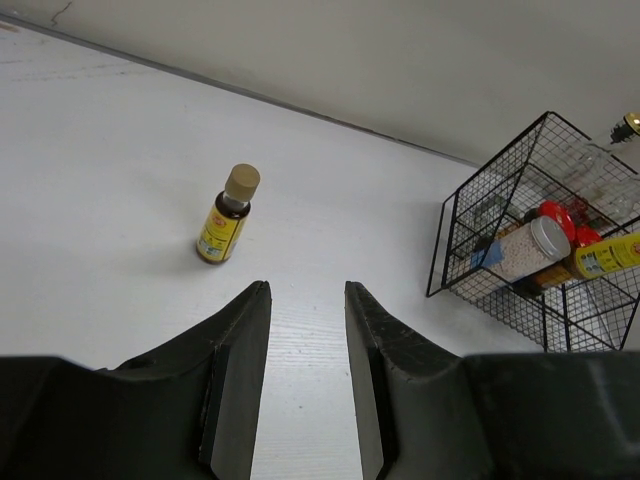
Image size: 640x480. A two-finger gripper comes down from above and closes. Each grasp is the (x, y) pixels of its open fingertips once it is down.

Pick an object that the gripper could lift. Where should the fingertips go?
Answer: [[212, 187], [259, 207]]

